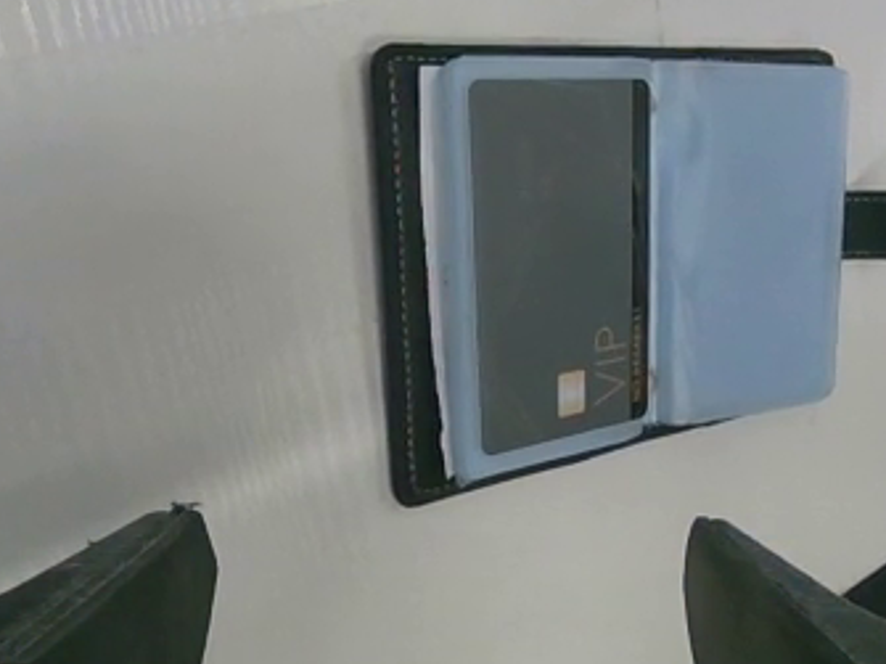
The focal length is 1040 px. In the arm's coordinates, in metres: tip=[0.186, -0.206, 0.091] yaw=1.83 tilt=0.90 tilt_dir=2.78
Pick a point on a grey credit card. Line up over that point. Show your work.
Grey credit card: pixel (556, 144)
Where the gripper would land: (222, 430)
Offset right in the image ≈ 0.080 m
Offset up in the image ≈ 0.060 m
Image right, in the arm's axes = (cos(yaw), sin(yaw)) = (cos(1.83), sin(1.83)) = (-0.256, 0.967)
Image up, in the arm's axes = (-sin(yaw), cos(yaw)) = (-0.967, -0.256)
Move = offset right * image right + offset up * image up = 0.080 * (-0.256, 0.967) + 0.060 * (-0.967, -0.256) = (-0.079, 0.062) m
Target = tip + move = (0.186, -0.206) + (-0.079, 0.062) = (0.107, -0.144) m
Length of the move = sqrt((-0.079)^2 + 0.062^2) = 0.100 m
Already lined up (within 0.02 m)? 0.100 >= 0.02, so no
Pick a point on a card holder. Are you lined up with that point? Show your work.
Card holder: pixel (614, 234)
Where the gripper would land: (222, 430)
Offset right in the image ≈ 0.100 m
Offset up in the image ≈ 0.040 m
Image right, in the arm's axes = (cos(yaw), sin(yaw)) = (cos(1.83), sin(1.83)) = (-0.256, 0.967)
Image up, in the arm's axes = (-sin(yaw), cos(yaw)) = (-0.967, -0.256)
Move = offset right * image right + offset up * image up = 0.100 * (-0.256, 0.967) + 0.040 * (-0.967, -0.256) = (-0.064, 0.086) m
Target = tip + move = (0.186, -0.206) + (-0.064, 0.086) = (0.122, -0.120) m
Length of the move = sqrt((-0.064)^2 + 0.086^2) = 0.107 m
Lined up (within 0.02 m)? 0.107 >= 0.02, so no
